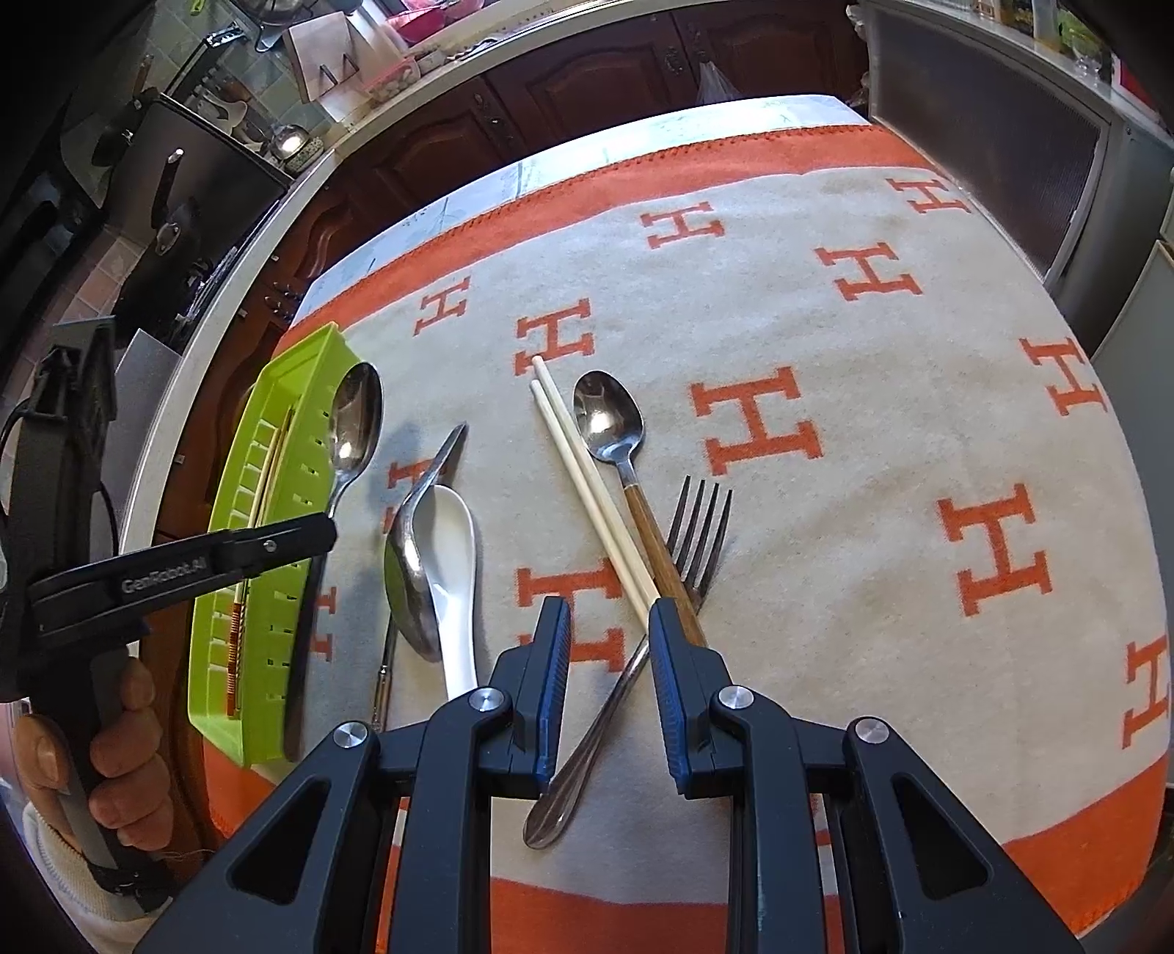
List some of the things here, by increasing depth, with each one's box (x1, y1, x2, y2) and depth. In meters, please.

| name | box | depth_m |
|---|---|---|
| orange and white cloth | [283, 127, 1170, 954] | 0.134 |
| metal fork | [523, 476, 732, 849] | 0.146 |
| white chopstick | [531, 357, 659, 631] | 0.160 |
| metal spoon | [384, 423, 467, 663] | 0.179 |
| metal spoon | [573, 371, 705, 646] | 0.190 |
| white spoon | [413, 485, 478, 699] | 0.203 |
| metal spoon | [283, 363, 382, 762] | 0.203 |
| green plastic basket | [188, 324, 357, 767] | 0.307 |

